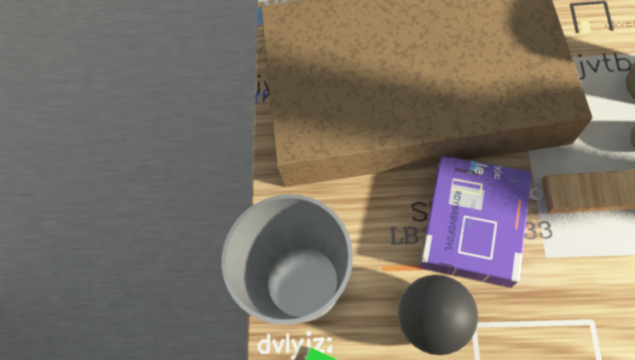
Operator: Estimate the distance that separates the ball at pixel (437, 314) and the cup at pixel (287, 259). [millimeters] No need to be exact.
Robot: About 134 millimeters
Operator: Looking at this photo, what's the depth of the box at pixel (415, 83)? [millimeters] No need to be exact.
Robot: About 453 millimeters
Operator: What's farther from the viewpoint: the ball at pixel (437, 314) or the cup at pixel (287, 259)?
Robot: The cup
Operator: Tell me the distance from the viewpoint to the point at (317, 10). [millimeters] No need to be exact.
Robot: About 489 millimeters
